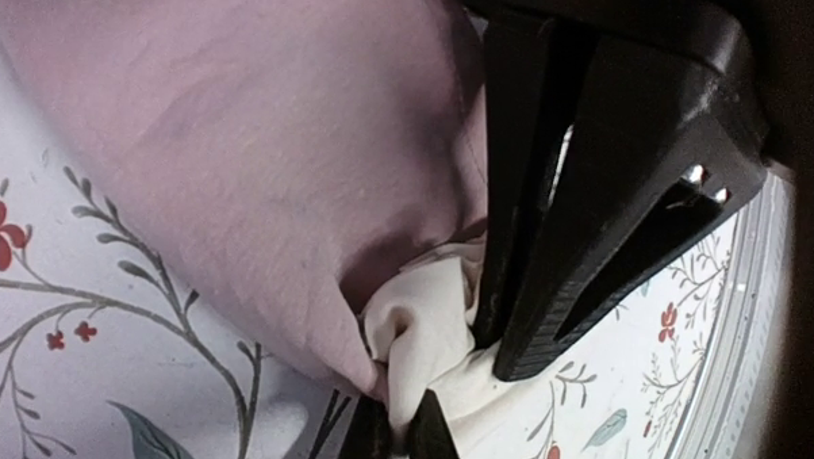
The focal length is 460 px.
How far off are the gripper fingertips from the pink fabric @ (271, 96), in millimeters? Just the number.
71
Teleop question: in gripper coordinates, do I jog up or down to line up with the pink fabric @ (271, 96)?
up
